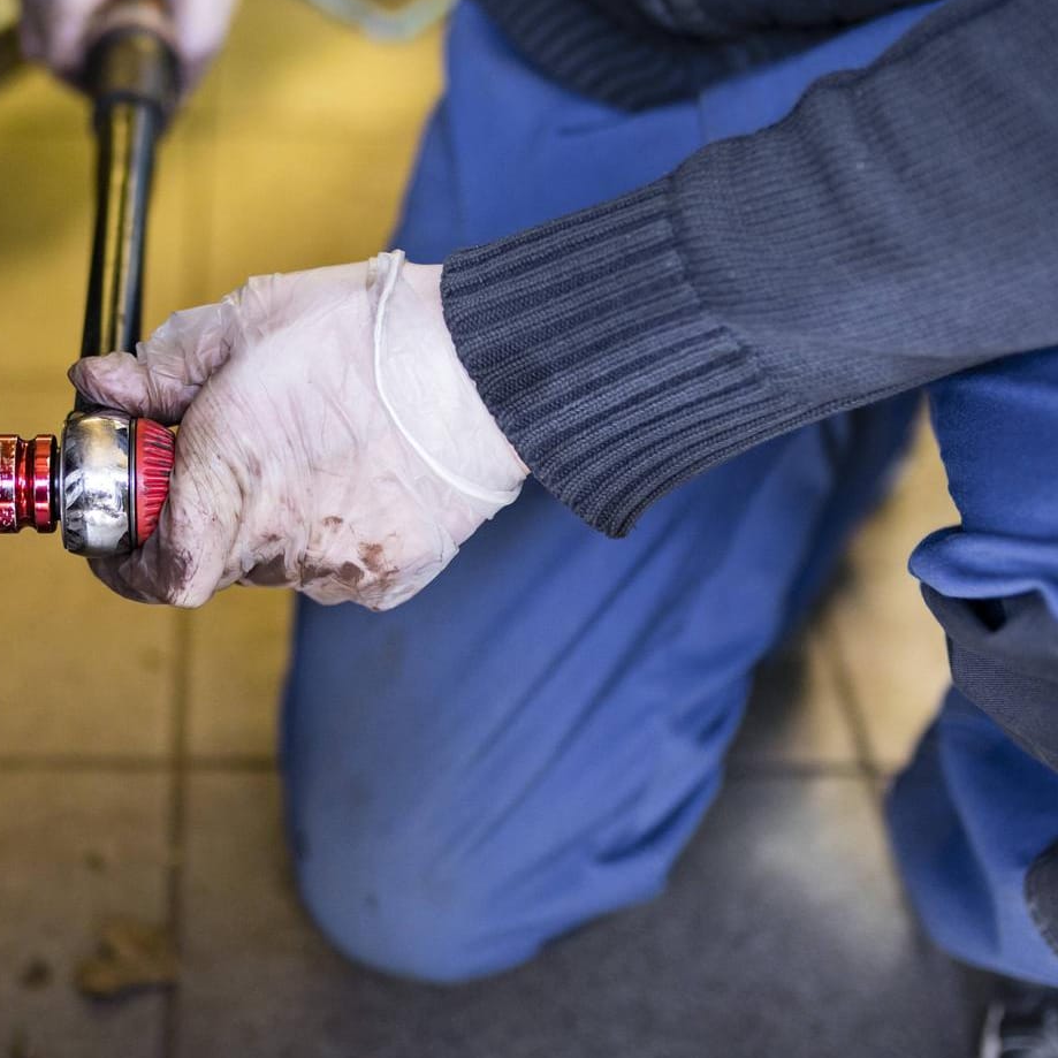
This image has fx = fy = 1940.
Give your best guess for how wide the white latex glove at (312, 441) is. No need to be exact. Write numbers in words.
four inches
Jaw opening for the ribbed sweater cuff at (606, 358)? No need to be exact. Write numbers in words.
four inches
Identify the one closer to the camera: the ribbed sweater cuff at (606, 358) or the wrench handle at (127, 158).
the ribbed sweater cuff
